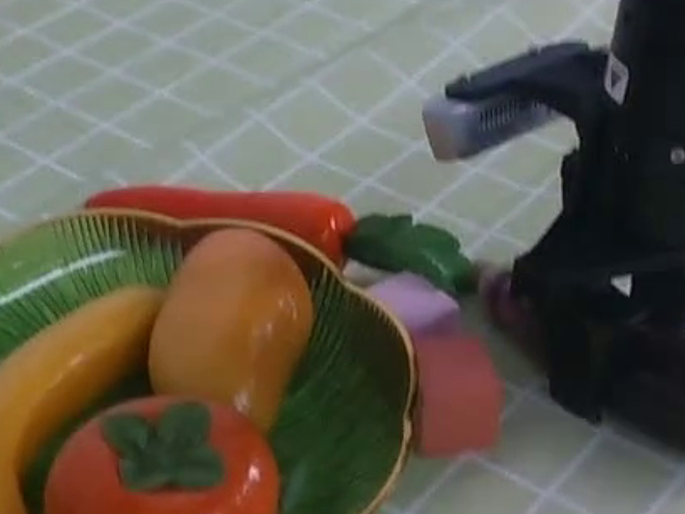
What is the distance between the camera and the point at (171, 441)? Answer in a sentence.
Its depth is about 55.6 cm.
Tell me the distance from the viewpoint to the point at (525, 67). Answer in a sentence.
I'd say 63.9 cm.
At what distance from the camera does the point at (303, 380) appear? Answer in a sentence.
I'd estimate 66.2 cm.
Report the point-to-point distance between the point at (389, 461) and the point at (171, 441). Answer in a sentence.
It comes to 9.2 cm.
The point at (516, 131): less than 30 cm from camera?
No
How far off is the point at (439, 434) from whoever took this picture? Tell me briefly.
Somewhere near 63.6 cm.
